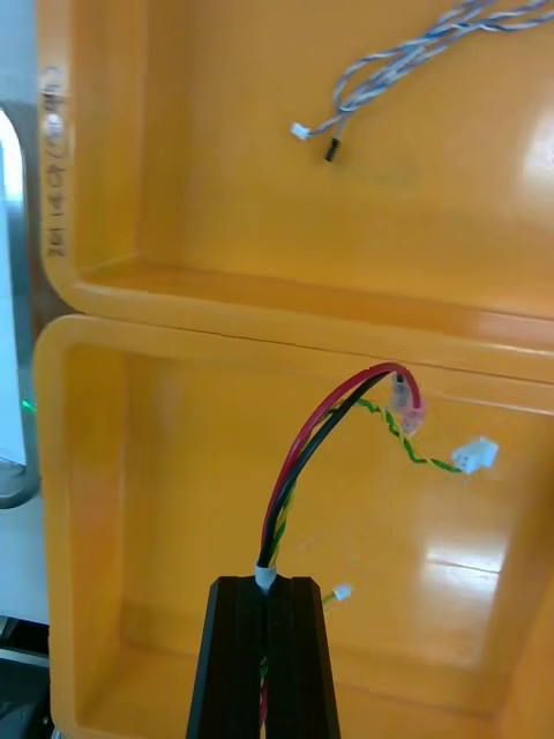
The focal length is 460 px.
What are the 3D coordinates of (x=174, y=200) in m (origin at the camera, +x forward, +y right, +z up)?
(0.259, -0.053, 0.096)

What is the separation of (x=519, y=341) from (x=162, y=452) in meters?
0.225

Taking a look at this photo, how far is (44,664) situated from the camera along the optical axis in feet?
1.269

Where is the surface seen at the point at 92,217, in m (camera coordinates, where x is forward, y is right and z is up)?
(0.217, -0.084, 0.073)

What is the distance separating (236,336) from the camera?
0.700 feet

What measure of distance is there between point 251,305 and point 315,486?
149 mm

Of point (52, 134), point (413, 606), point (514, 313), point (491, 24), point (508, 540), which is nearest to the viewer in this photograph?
point (52, 134)

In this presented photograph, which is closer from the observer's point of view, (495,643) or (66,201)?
(66,201)

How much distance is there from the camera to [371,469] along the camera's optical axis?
0.297 metres

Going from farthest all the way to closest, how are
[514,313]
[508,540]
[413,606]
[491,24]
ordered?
[413,606], [508,540], [514,313], [491,24]

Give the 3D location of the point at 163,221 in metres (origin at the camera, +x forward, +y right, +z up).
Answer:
(0.263, -0.060, 0.086)

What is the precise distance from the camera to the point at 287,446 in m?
0.299

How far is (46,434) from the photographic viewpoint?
24.0 cm

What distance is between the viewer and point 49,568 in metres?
0.270

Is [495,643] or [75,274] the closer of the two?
[75,274]

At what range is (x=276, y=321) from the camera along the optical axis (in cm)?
20.9

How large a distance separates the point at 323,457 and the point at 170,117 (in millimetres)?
221

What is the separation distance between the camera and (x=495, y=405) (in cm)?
20.8

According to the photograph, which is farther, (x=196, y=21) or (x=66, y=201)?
(x=196, y=21)

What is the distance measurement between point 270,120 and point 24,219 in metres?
0.145

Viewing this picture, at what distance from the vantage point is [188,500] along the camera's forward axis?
1.052 ft

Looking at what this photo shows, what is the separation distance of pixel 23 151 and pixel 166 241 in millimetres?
91

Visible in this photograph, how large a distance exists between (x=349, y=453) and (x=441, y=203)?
158 mm
